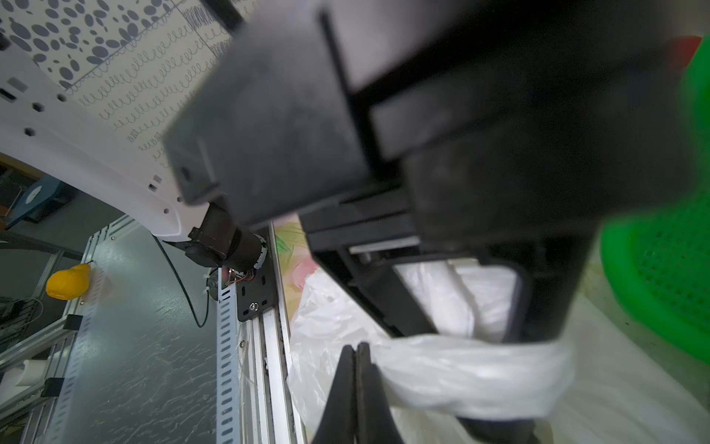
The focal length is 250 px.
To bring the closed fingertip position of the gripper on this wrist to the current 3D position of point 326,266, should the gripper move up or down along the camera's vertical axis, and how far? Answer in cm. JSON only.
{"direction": "up", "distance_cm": 3.7}

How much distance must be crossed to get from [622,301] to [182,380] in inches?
21.49

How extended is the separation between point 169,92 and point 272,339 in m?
0.486

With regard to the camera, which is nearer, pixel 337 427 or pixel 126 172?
pixel 337 427

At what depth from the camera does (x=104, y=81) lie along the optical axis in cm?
45.0

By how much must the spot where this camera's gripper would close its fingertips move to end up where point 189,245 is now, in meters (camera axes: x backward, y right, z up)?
(-0.238, -0.218, 0.015)

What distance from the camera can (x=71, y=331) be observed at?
55.3 cm

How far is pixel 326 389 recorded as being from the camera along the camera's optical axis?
0.474ft

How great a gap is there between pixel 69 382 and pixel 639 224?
89.3cm

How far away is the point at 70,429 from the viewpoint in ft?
1.445

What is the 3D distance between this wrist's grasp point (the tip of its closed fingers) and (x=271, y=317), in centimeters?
33.2

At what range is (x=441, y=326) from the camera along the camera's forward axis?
0.082 meters

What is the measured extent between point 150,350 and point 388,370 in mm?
558

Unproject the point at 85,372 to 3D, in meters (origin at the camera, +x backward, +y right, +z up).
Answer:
(-0.489, -0.525, -0.285)

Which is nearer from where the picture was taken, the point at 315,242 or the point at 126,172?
the point at 315,242

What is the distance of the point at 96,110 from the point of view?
479mm

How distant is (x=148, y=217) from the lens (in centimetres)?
28.2

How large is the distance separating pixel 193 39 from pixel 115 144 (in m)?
0.302

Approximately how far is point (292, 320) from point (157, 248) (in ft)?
1.397

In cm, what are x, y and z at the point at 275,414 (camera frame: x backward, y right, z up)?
(-32.2, -9.9, -23.9)

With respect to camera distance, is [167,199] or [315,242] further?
[167,199]

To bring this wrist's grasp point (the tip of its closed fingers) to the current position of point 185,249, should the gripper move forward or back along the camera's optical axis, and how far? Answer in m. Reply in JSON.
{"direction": "forward", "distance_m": 0.239}

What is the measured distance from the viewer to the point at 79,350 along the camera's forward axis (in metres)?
0.525

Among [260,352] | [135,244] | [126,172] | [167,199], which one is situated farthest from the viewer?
[135,244]

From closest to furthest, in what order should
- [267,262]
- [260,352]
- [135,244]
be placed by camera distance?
[260,352]
[267,262]
[135,244]

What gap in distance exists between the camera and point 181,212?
30.8 centimetres

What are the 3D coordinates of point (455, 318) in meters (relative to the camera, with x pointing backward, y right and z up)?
(-0.079, 0.033, -0.030)
